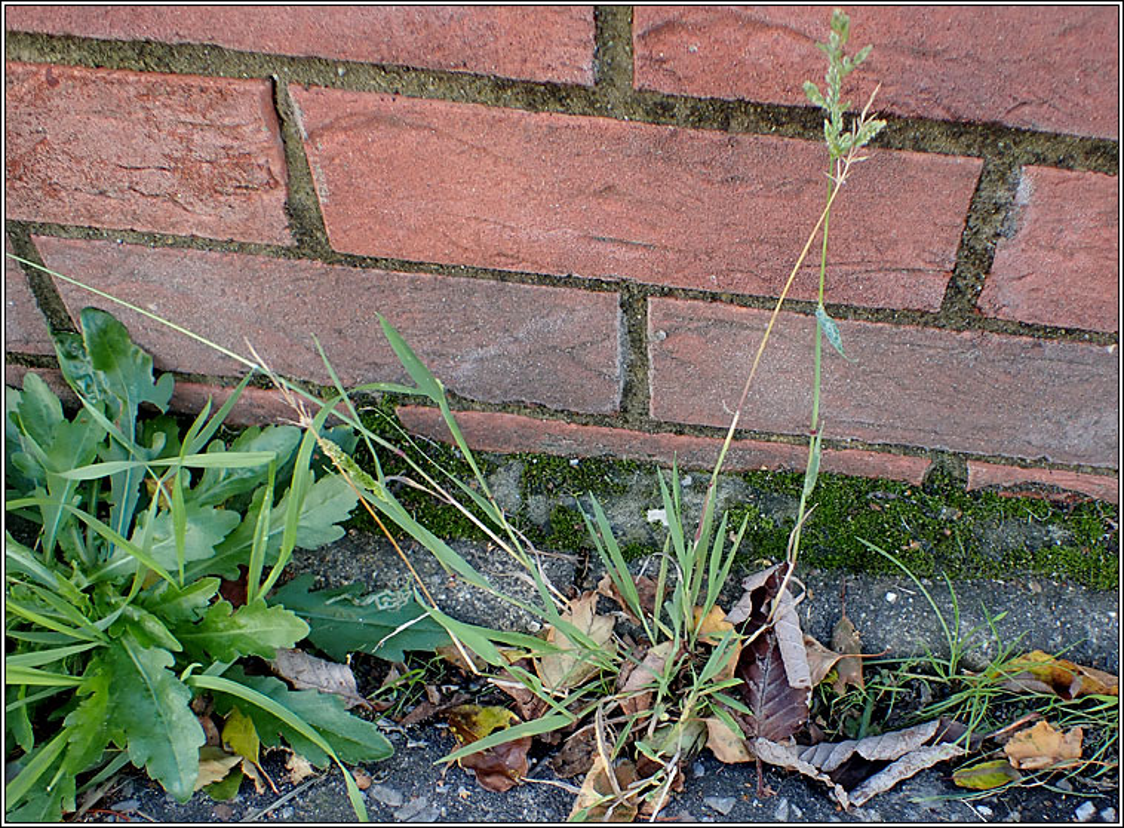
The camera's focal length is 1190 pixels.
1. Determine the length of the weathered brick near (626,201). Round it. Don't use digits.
twenty-one centimetres
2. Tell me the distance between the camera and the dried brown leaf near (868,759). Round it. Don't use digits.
thirty-nine centimetres
